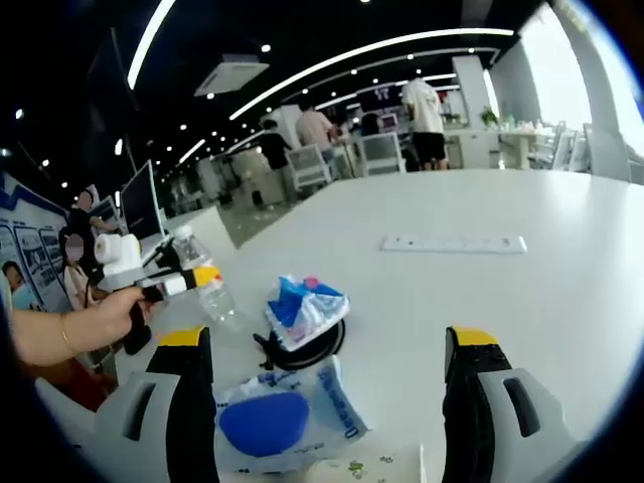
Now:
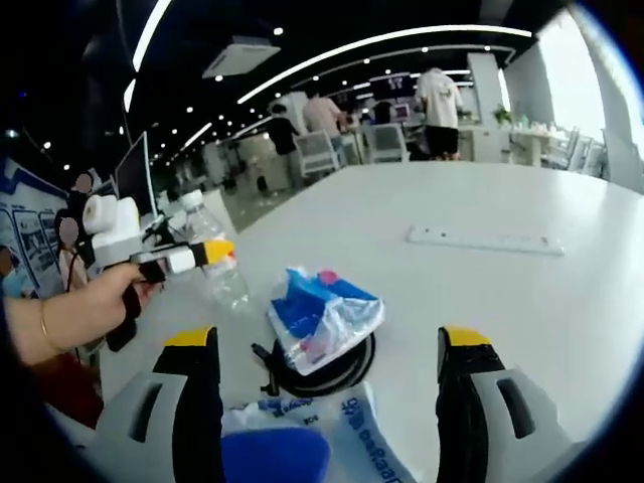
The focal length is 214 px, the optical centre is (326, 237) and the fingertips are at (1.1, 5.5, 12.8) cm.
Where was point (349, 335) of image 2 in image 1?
[322, 321]
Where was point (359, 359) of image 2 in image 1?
[333, 340]
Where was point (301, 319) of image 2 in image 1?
[290, 313]
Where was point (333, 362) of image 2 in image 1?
[312, 341]
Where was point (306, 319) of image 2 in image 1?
[292, 312]
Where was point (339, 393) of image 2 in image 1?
[316, 365]
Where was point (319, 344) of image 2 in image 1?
[299, 327]
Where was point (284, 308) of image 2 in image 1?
[277, 307]
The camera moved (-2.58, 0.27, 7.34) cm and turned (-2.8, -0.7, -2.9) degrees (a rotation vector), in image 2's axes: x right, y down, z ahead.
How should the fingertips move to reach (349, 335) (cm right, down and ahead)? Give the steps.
Match in image 1: (322, 321)
Lens distortion: too large to triangulate
Depth by eye ≈ 16.3 cm
Right of the camera ≈ 1.9 cm
Down from the camera ≈ 8.1 cm
From the fingertips = (right, down, depth) - fingertips = (1.9, 8.1, 16.3) - (1.1, 5.5, 12.8) = (0.8, 2.6, 3.5) cm
Between the fingers? no
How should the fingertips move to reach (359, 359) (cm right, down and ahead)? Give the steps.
Match in image 1: (333, 340)
Lens distortion: too large to triangulate
Depth by eye ≈ 17.3 cm
Right of the camera ≈ 3.1 cm
Down from the camera ≈ 11.3 cm
From the fingertips = (right, down, depth) - fingertips = (3.1, 11.3, 17.3) - (1.1, 5.5, 12.8) = (2.0, 5.8, 4.5) cm
Between the fingers? no
